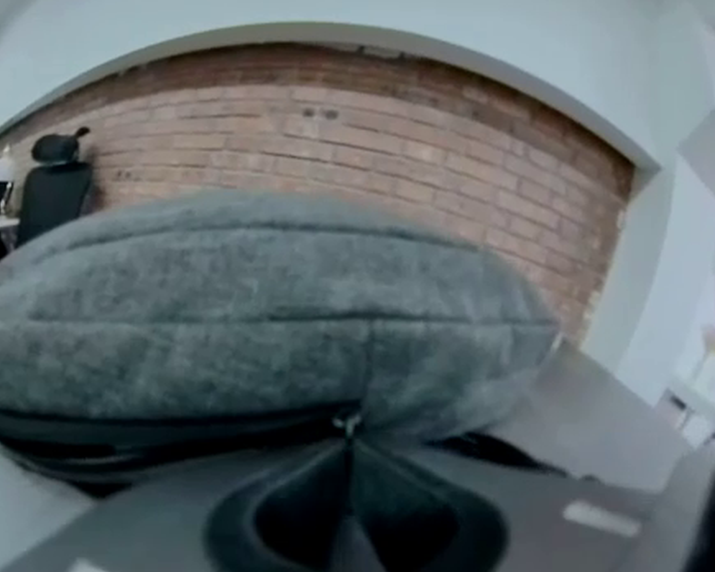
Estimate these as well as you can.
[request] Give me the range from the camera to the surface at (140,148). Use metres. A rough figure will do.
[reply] around 0.70 metres
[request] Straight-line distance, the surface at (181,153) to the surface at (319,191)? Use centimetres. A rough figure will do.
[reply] around 53 centimetres
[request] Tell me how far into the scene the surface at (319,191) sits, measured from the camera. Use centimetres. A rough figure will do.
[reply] around 71 centimetres
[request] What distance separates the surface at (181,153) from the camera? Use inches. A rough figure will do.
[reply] around 28 inches
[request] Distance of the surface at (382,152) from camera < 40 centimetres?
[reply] no
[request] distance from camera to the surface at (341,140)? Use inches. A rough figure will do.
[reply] around 26 inches
